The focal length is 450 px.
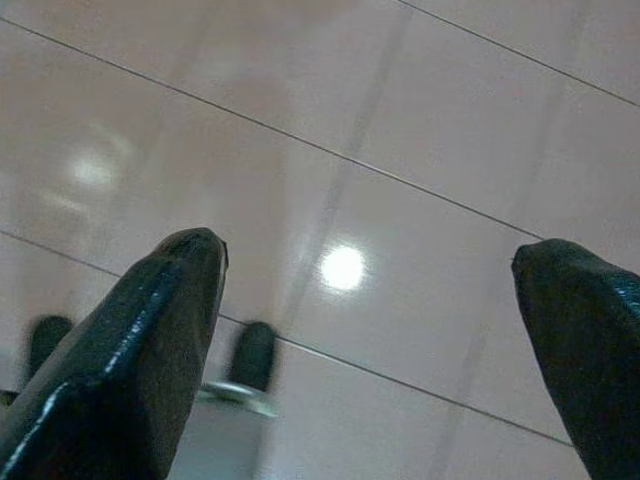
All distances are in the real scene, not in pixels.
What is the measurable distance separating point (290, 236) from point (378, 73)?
311 millimetres

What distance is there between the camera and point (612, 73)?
805mm

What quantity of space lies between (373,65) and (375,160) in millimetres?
167

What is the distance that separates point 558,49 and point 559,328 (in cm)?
89.3

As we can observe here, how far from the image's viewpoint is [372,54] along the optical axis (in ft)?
2.41

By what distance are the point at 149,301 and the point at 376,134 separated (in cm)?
68.0

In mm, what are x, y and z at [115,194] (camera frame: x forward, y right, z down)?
(649, -301, -67)

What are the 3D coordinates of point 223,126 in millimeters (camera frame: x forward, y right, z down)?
(682, -151, -176)

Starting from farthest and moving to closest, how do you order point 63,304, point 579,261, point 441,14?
point 441,14 → point 63,304 → point 579,261

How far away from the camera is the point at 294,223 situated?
679 mm

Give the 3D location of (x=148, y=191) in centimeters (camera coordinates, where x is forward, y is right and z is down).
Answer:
(65.5, -25.5, -7.3)

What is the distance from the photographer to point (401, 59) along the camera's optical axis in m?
0.74

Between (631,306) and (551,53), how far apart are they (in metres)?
0.89

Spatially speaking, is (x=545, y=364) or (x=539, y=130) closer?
(x=545, y=364)

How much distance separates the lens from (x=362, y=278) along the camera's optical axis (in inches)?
26.83

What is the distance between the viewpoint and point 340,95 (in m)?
0.71

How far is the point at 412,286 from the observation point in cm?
68.9

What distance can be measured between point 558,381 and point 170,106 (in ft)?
2.27

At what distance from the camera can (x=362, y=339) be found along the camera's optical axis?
0.67 meters

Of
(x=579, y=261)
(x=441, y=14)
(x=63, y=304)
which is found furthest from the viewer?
(x=441, y=14)

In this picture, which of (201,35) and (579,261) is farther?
(201,35)

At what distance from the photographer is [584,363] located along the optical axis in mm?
75

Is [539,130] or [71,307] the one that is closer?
[71,307]
